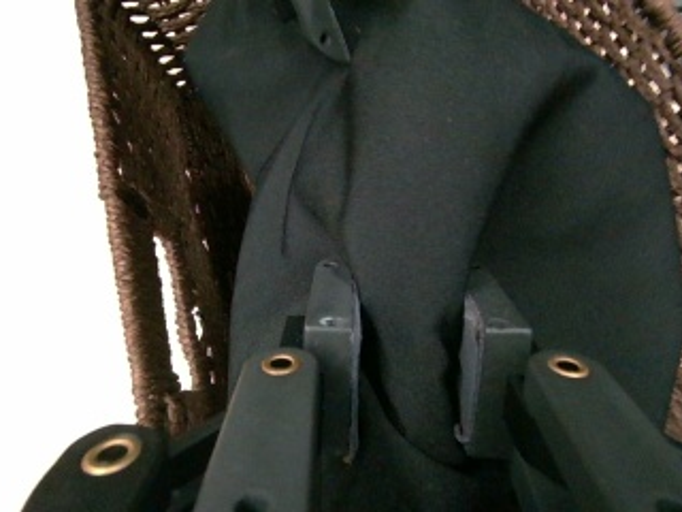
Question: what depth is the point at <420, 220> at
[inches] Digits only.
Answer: 3.7

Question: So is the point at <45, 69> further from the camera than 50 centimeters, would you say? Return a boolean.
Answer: False

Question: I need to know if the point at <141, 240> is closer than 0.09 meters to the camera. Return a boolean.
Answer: False

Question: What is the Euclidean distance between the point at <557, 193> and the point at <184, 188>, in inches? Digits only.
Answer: 8.8

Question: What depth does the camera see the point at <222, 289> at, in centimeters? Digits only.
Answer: 28.2

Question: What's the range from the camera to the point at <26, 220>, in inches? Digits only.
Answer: 13.0

